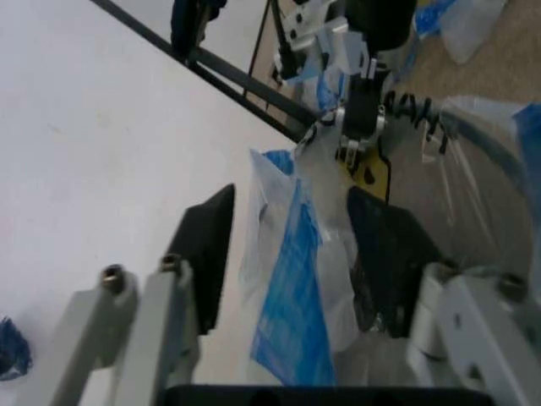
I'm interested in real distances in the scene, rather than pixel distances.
Pixel <229, 286> and pixel <150, 71> are thirty-nine centimetres apart.
The straight-line distance between pixel <200, 127> and pixel <22, 79> is thirty-two centimetres.
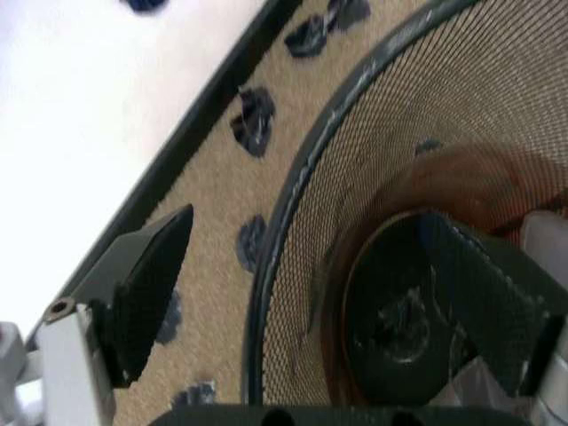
Pixel <324, 51> and pixel <60, 82> are thirty-one centimetres apart.
The straight-line distance between pixel <208, 340> and pixel <3, 232> is twenty-four centimetres.
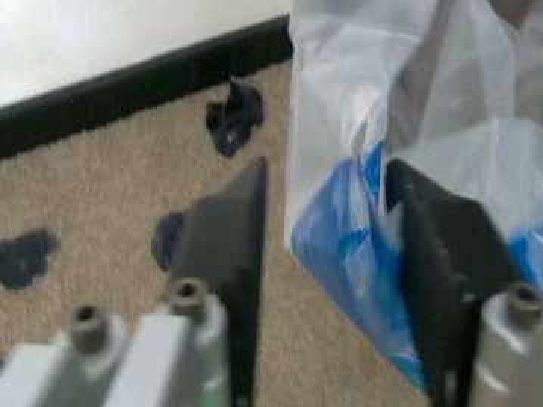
Pixel <8, 86> and pixel <115, 215> are fourteen centimetres apart.
The straight-line distance between pixel <138, 29> and pixel <129, 132> is nine centimetres.
